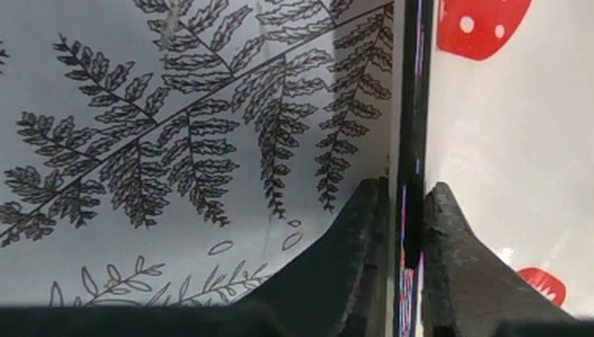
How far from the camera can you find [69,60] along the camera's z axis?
10.0cm

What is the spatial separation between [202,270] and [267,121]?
0.103ft

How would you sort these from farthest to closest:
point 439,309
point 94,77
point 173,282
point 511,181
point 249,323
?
point 511,181 → point 173,282 → point 94,77 → point 439,309 → point 249,323

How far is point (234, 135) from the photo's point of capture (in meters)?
0.122

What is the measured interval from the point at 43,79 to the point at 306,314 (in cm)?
5.0

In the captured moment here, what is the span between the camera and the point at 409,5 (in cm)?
12.3

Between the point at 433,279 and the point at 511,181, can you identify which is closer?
the point at 433,279

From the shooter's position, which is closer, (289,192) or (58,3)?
(58,3)

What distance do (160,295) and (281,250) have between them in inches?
1.00

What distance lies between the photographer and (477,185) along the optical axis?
16.9 cm

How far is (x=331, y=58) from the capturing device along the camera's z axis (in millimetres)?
126

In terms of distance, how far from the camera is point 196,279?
13.5 cm

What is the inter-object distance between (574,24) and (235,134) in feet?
0.308

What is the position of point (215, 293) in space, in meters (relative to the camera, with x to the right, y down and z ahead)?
(-0.015, 0.024, 0.139)

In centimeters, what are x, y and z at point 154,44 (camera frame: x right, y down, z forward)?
(-2.1, -1.9, 10.6)

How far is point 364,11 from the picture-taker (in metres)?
0.125

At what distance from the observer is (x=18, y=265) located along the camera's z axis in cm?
11.2

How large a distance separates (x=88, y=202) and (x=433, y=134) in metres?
0.073

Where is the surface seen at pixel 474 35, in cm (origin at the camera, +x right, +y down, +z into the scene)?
(3.8, -2.9, 14.0)

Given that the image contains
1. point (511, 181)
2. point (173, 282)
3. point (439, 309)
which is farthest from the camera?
point (511, 181)

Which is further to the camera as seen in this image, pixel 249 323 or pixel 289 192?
pixel 289 192

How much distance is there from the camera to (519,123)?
0.546 feet
